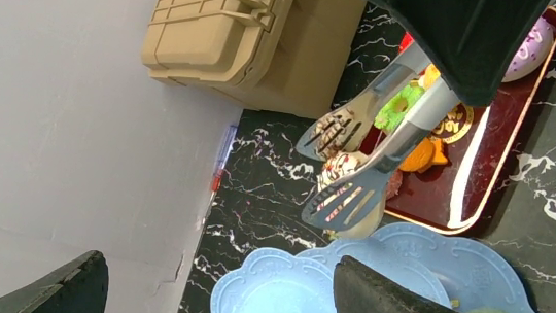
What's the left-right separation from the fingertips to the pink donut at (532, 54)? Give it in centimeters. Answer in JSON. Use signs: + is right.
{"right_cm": 29.0}
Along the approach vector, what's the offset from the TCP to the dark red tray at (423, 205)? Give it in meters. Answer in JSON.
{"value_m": 0.230}
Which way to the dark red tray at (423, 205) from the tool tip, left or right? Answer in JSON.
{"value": "right"}
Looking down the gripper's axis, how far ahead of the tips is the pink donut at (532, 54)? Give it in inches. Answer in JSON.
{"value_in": 11.5}
